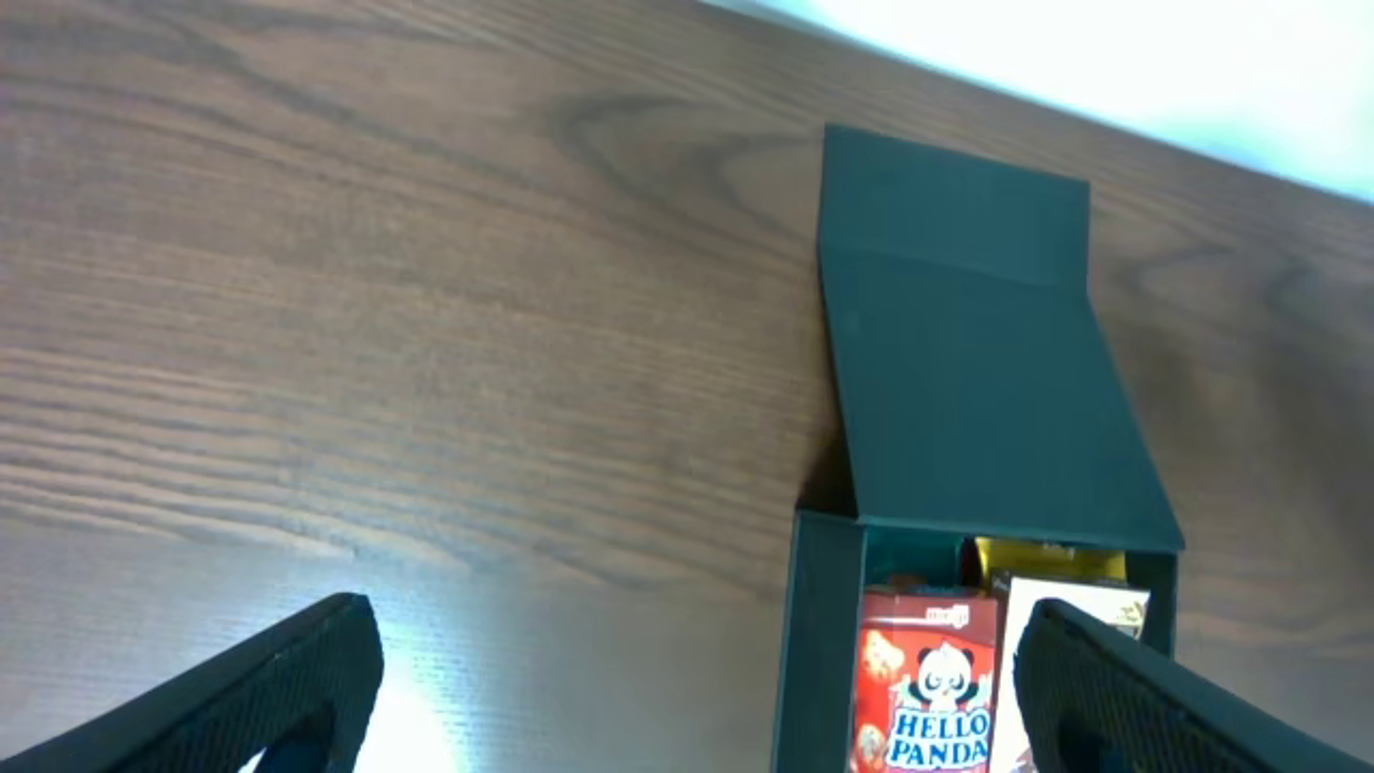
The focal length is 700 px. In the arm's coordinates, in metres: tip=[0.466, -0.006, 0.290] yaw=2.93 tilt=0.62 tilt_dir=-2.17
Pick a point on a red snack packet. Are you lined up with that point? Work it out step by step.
Red snack packet: at (928, 634)
Spot straight below the gripper: (547, 504)
Offset right in the picture ≈ 0.175 m
Offset up in the picture ≈ -0.057 m
Picture right, in the arm's axes = (cos(yaw), sin(yaw)) = (cos(2.93), sin(2.93)) = (-0.978, 0.210)
Picture up, in the arm's axes = (-sin(yaw), cos(yaw)) = (-0.210, -0.978)
Move = offset right · picture right + offset up · picture up = 0.175 · (-0.978, 0.210) + (-0.057) · (-0.210, -0.978) = (-0.159, 0.092) m
New position = tip + move = (0.466, -0.006) + (-0.159, 0.092) = (0.307, 0.086) m
Distance to move = √((-0.159)² + 0.092²) = 0.184 m
Lined up (within 0.02 m)? 0.184 ≥ 0.02, so no
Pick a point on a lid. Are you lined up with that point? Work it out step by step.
Lid: at (999, 451)
Spot straight below the gripper: (547, 504)
Offset right in the picture ≈ 0.238 m
Offset up in the picture ≈ 0.032 m
Picture right, in the arm's axes = (cos(yaw), sin(yaw)) = (cos(2.93), sin(2.93)) = (-0.978, 0.210)
Picture up, in the arm's axes = (-sin(yaw), cos(yaw)) = (-0.210, -0.978)
Move = offset right · picture right + offset up · picture up = 0.238 · (-0.978, 0.210) + 0.032 · (-0.210, -0.978) = (-0.239, 0.019) m
New position = tip + move = (0.466, -0.006) + (-0.239, 0.019) = (0.227, 0.013) m
Distance to move = √((-0.239)² + 0.019²) = 0.240 m
Lined up (within 0.02 m)? 0.240 ≥ 0.02, so no
